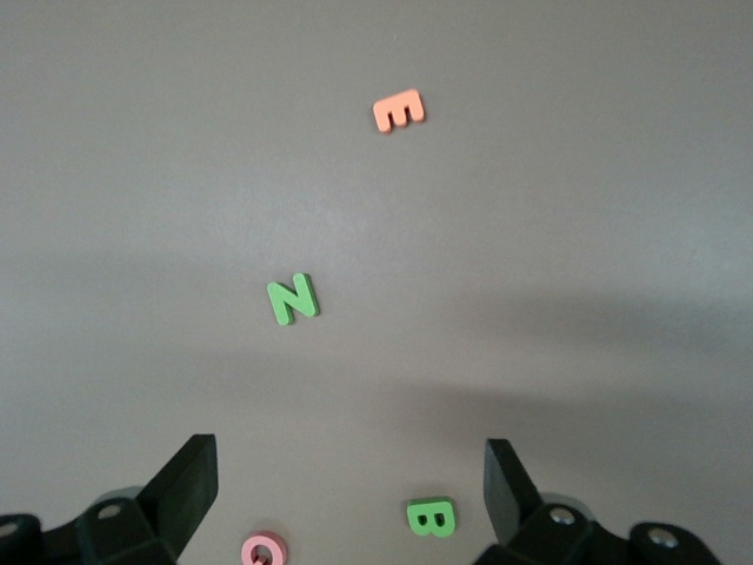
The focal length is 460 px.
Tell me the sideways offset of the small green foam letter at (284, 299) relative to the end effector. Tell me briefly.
58 millimeters to the left, roughly.
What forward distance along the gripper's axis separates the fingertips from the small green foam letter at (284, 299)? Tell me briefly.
161 millimeters along the approach axis.
